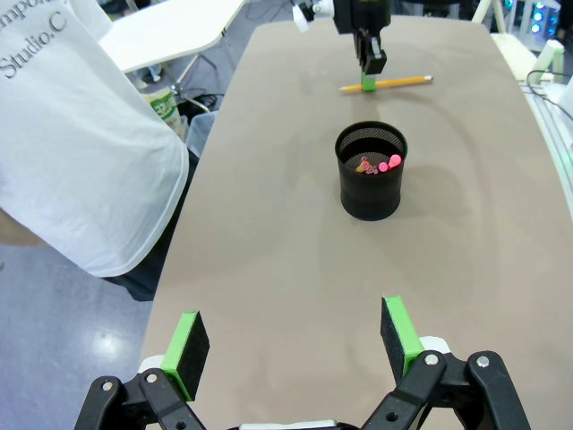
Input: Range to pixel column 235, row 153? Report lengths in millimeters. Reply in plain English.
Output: The estimated depth of pixel column 235, row 153 from the camera is 529 mm.
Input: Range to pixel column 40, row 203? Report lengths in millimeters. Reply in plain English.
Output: The estimated depth of pixel column 40, row 203 from the camera is 402 mm.
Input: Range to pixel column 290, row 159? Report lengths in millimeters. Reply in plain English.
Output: The estimated depth of pixel column 290, row 159 from the camera is 496 mm.
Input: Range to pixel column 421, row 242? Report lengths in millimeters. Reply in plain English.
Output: The estimated depth of pixel column 421, row 242 from the camera is 387 mm.
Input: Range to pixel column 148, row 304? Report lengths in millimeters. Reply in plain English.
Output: The estimated depth of pixel column 148, row 304 from the camera is 1490 mm.
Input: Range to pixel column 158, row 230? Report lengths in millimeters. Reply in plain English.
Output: The estimated depth of pixel column 158, row 230 from the camera is 600 mm.
